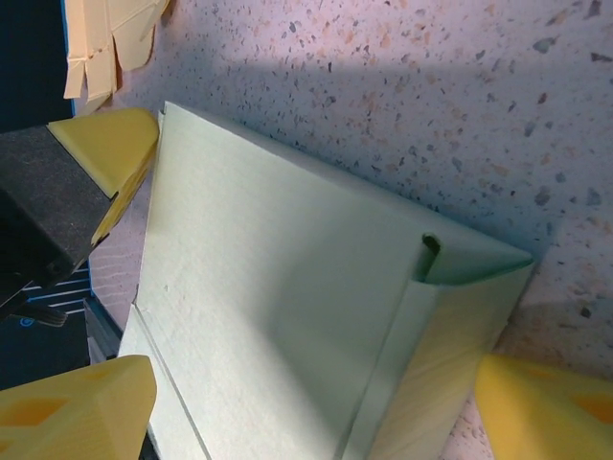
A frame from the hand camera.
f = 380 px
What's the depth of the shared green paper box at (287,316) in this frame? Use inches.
The shared green paper box at (287,316) sits about 3.7 in away.
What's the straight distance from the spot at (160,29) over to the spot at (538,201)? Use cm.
26.8 cm or so.
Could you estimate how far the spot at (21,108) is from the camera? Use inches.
About 22.6 in from the camera.
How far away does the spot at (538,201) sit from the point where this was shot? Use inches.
About 3.5 in from the camera.
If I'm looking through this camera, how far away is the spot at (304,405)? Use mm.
It's 89 mm away.
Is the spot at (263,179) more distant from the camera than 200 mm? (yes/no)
no
